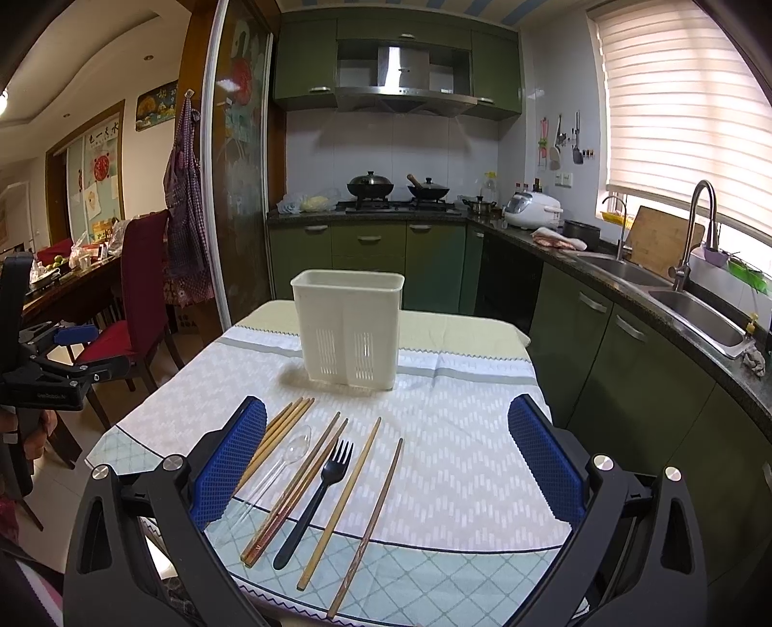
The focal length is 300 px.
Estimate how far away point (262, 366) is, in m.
0.471
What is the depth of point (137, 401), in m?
1.234
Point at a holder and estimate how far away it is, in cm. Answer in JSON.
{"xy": [348, 323], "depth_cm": 38.2}
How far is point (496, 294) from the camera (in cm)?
148.0
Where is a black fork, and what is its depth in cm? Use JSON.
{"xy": [316, 497], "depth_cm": 25.8}
